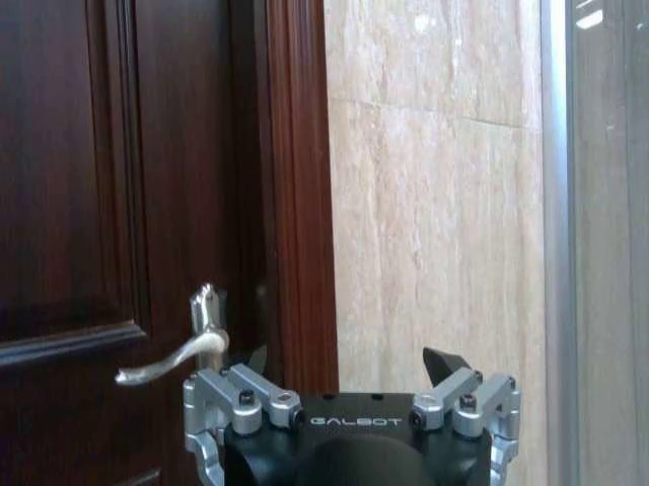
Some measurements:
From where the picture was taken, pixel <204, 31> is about forty-two centimetres away.
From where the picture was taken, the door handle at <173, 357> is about thirty-seven centimetres away.
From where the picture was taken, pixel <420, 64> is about forty-seven centimetres away.
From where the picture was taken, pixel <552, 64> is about sixty-two centimetres away.
